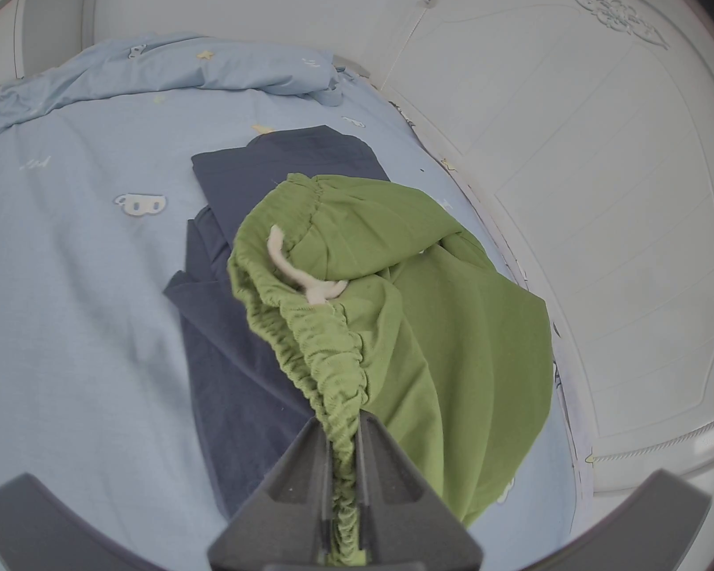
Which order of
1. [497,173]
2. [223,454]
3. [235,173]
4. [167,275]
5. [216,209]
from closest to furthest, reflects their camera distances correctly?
[223,454], [167,275], [216,209], [235,173], [497,173]

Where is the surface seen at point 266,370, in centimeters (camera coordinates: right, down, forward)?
(-5.7, 5.4, 13.3)

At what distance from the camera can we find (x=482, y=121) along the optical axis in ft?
1.41

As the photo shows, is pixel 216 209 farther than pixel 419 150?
No

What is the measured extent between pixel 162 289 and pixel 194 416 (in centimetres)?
9.4

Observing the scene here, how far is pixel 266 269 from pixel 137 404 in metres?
0.12

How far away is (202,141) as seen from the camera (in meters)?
0.22

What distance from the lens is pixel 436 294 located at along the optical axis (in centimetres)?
17.6

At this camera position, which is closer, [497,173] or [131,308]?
[131,308]

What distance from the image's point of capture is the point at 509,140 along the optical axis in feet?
1.25

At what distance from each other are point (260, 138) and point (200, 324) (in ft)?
0.80

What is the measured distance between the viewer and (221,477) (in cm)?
9.3

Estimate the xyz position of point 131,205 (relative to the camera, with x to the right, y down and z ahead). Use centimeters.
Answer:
(-20.4, -7.8, 14.6)

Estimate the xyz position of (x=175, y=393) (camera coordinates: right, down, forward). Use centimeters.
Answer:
(-11.2, 6.7, 10.8)

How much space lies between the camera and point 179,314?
0.433ft

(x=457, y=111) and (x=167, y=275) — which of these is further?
(x=457, y=111)

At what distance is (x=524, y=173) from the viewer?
0.37 meters

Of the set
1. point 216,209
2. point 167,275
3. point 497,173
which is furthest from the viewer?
point 497,173

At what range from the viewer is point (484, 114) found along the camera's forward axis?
1.378 feet

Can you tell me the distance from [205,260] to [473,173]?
553mm

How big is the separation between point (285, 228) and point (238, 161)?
160 mm

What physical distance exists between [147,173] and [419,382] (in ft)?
1.01

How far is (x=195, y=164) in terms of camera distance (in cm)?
19.1
